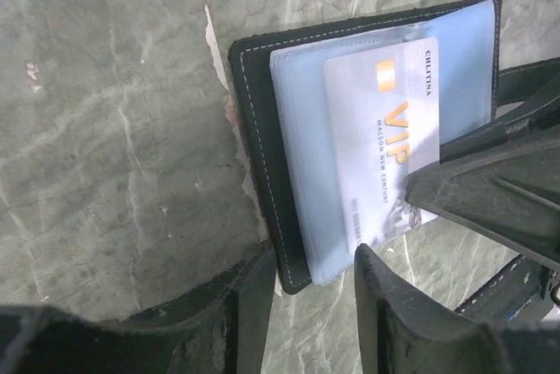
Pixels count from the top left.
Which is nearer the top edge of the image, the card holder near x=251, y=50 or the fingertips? The card holder near x=251, y=50.
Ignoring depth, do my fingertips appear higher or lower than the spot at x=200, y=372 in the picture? Higher.
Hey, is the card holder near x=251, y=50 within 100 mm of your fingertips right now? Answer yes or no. Yes.
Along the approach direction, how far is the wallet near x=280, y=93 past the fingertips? 2.4 cm.
